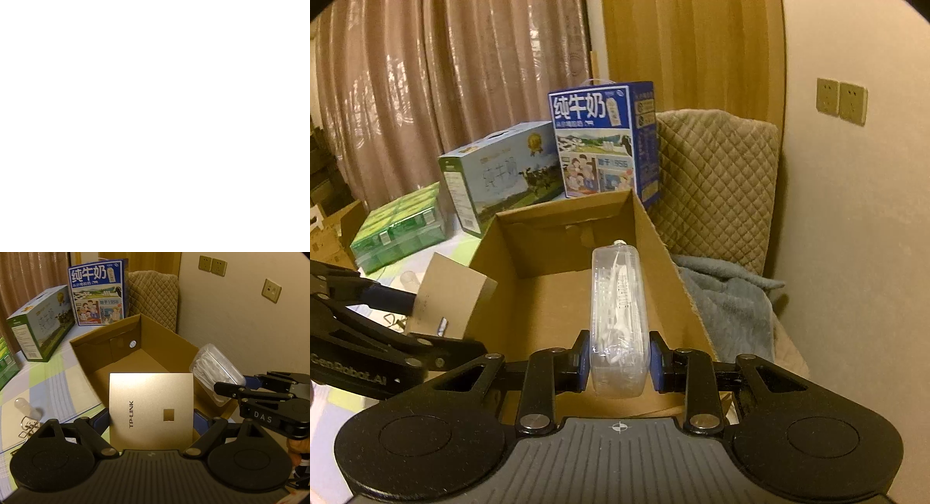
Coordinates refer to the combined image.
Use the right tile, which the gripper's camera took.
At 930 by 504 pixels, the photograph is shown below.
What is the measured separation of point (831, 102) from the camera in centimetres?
47.0

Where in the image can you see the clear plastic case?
(618, 311)

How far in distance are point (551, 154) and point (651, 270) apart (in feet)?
1.549

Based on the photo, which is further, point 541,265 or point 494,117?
point 494,117

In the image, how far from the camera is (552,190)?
0.737 m

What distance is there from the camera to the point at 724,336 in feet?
2.121

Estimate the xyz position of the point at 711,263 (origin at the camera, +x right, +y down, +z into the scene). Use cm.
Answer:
(26.0, -1.4, 80.1)

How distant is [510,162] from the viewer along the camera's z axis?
59.2 centimetres

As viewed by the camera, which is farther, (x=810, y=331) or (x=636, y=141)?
(x=810, y=331)

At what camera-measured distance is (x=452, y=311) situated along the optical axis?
0.521ft

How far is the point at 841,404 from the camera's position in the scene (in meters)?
0.052

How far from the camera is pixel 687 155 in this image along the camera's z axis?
67.1 centimetres

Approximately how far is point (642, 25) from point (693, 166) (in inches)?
15.41

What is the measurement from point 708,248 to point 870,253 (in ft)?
1.504

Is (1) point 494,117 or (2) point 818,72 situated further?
(1) point 494,117

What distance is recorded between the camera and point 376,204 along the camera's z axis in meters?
1.406

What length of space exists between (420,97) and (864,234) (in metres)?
1.992

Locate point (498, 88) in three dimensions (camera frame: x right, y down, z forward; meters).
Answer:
(-0.640, -0.945, 1.206)
